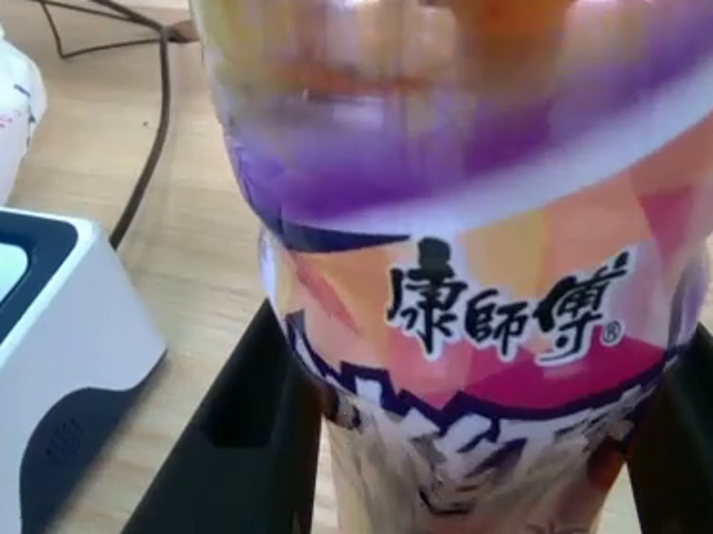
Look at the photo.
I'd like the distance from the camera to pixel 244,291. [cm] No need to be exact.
28 centimeters
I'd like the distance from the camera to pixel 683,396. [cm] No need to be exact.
8 centimeters
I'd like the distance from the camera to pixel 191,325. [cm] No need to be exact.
27 centimeters
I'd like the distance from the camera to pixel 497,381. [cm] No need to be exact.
7 centimeters
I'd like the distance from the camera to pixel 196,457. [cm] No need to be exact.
8 centimeters
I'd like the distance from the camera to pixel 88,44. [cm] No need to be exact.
51 centimeters
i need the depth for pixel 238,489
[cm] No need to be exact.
8 centimeters
